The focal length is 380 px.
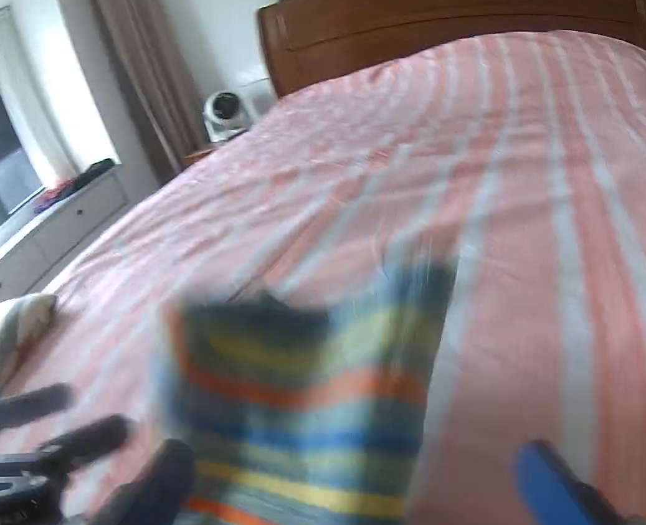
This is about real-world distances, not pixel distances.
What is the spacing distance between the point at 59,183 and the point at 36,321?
2.20m

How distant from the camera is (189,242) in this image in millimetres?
653

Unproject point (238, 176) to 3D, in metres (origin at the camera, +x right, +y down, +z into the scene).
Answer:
(-0.205, -0.212, 0.904)

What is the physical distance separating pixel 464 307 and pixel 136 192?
2234 millimetres

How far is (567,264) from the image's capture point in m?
0.34

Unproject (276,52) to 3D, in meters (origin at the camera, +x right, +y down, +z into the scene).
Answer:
(-0.242, -1.051, 1.694)

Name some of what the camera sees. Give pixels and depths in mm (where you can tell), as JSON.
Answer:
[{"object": "striped pillow", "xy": [0, 341]}, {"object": "white fan", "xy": [225, 114], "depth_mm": 1990}]

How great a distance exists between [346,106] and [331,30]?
1.810ft

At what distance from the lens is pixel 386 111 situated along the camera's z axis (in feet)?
3.63

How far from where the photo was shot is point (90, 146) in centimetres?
206.9

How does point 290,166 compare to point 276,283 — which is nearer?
point 276,283

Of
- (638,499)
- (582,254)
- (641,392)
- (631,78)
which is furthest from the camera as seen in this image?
(631,78)

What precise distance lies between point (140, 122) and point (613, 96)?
7.622ft

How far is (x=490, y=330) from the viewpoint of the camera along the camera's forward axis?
29.7cm

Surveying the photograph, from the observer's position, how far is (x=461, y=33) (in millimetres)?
1261

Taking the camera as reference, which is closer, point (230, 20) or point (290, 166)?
point (290, 166)

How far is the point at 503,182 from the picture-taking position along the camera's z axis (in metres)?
0.53

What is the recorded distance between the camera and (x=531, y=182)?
510 mm
